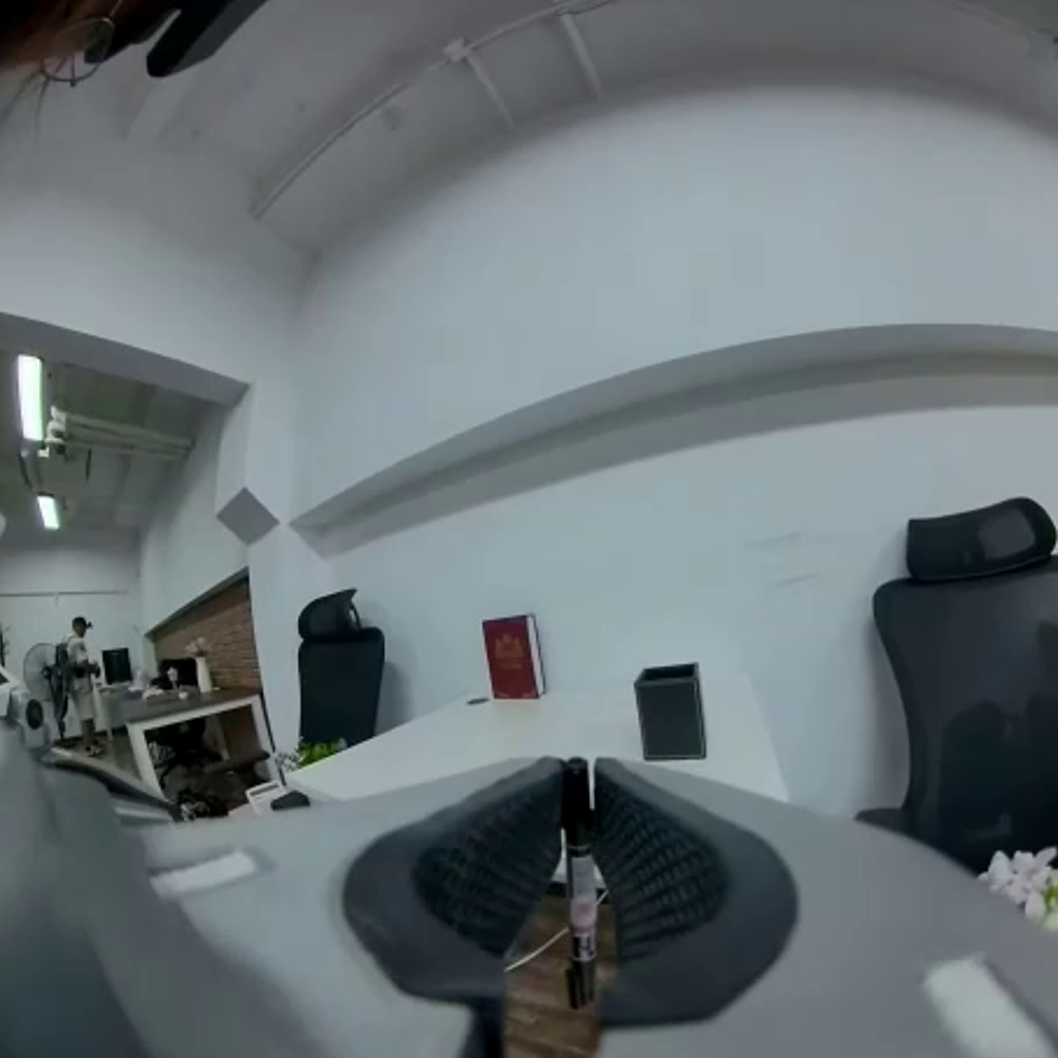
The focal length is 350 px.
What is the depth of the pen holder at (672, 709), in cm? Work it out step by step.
True size ≈ 8.3 cm
Edge pixels: (639, 716), (702, 710)
Size in the image = √((702 − 639)² + (716 − 710)²) = 63 px
Depth = focal length × true size / size in the image = 350 × 8.3 / 63 = 46.1 cm
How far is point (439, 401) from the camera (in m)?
0.885
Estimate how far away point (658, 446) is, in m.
0.842
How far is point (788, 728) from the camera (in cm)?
74.6
